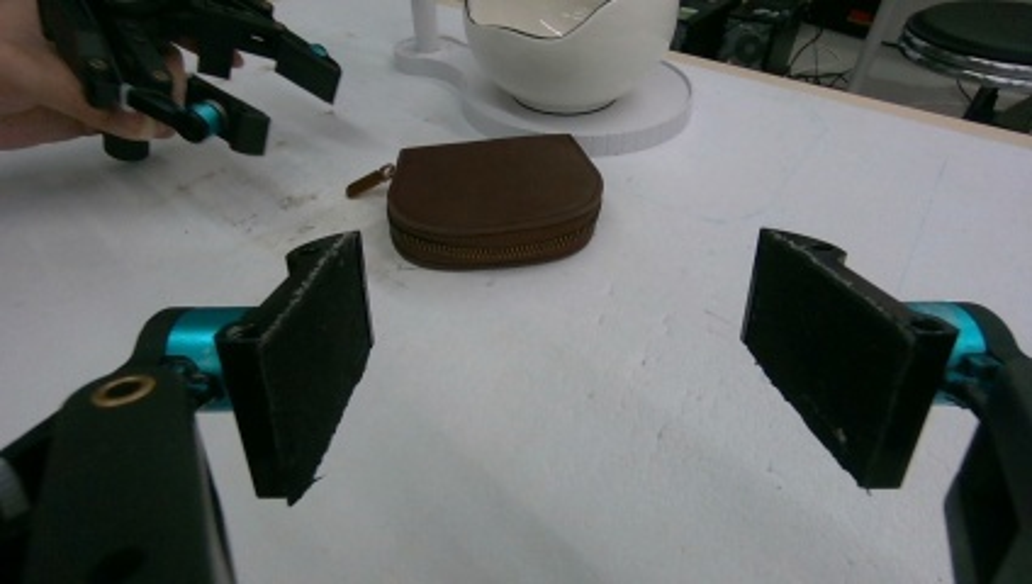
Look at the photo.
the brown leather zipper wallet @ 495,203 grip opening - 103 mm
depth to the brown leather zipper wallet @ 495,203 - 248 mm
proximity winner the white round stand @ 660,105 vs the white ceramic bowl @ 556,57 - the white ceramic bowl
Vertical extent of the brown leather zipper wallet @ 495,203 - 29 mm
